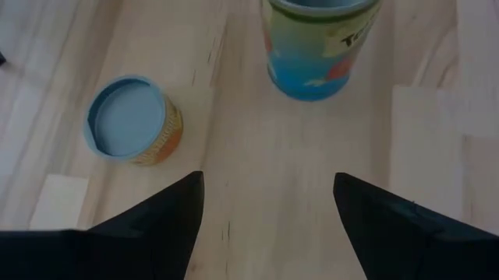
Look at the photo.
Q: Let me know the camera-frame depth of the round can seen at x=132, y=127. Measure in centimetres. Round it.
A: 18 cm.
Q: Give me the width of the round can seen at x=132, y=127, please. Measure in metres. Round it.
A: 0.07 m.
